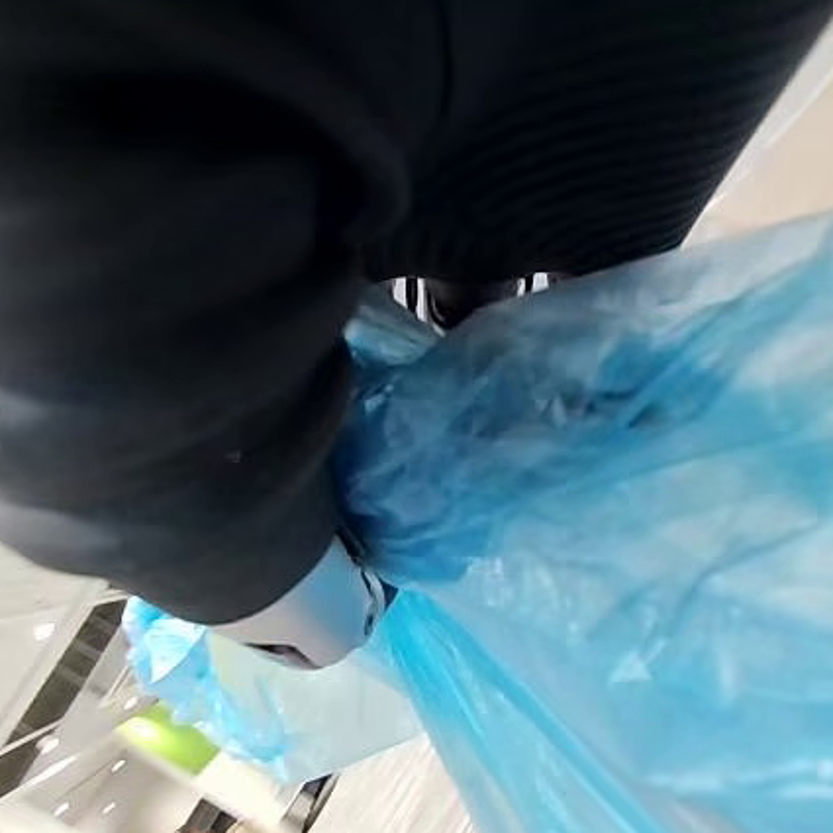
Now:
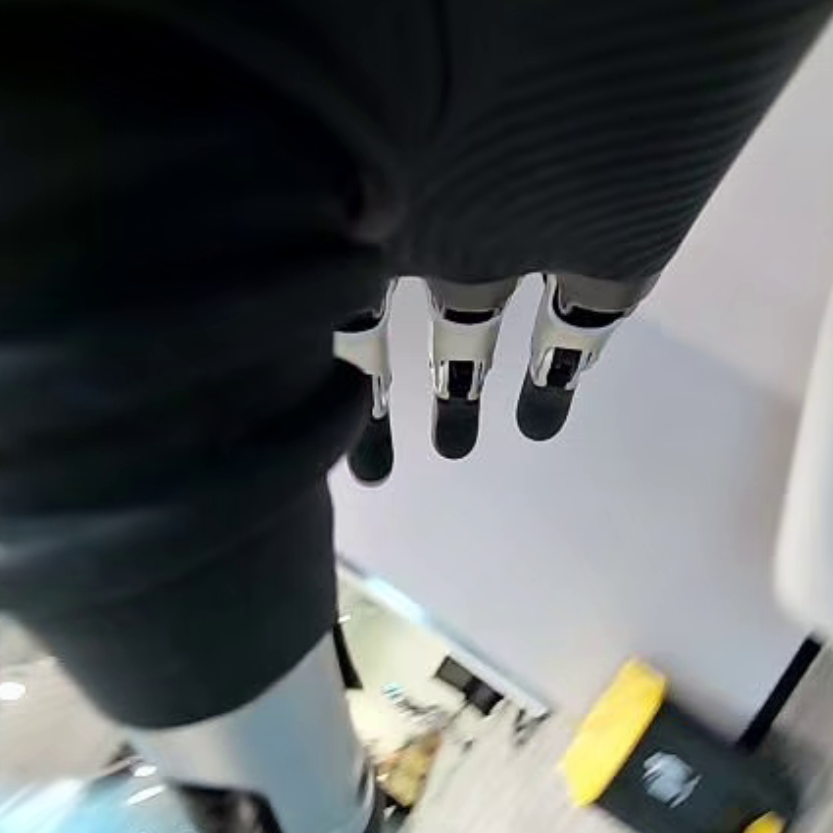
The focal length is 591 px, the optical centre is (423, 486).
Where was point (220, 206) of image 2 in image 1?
on the gripper
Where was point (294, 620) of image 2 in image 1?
on the gripper
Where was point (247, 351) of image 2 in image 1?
on the gripper
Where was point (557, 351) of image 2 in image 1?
on the gripper
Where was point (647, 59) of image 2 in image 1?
on the gripper
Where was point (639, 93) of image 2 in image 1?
on the gripper
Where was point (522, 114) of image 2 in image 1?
on the gripper
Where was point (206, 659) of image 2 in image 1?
on the gripper
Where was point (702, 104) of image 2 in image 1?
on the gripper
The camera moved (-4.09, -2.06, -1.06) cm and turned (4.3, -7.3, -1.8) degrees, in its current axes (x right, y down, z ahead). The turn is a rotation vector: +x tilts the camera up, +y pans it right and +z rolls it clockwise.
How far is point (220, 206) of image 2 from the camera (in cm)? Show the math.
Same point in image 1: it moves with the camera, so can't triangulate
Depth ≈ 4.7 cm
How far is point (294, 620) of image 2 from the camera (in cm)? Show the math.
Same point in image 1: it moves with the camera, so can't triangulate
Depth ≈ 8.1 cm
